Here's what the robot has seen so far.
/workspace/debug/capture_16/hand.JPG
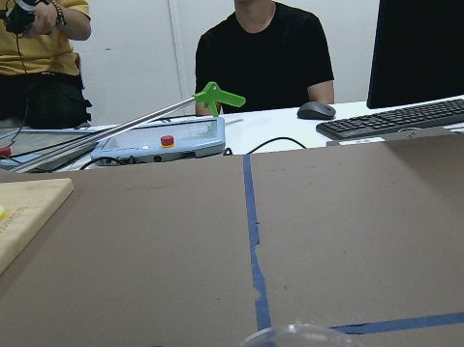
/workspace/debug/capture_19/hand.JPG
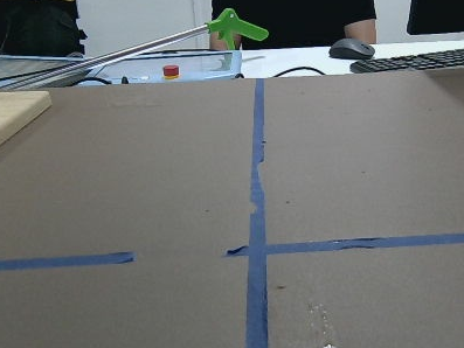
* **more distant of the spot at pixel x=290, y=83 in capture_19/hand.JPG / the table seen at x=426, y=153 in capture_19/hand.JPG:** spot at pixel x=290, y=83 in capture_19/hand.JPG
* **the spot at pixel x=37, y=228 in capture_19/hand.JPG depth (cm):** 37
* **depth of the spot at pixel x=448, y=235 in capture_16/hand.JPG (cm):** 41
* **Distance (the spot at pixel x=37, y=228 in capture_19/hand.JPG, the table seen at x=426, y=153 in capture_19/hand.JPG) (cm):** 30
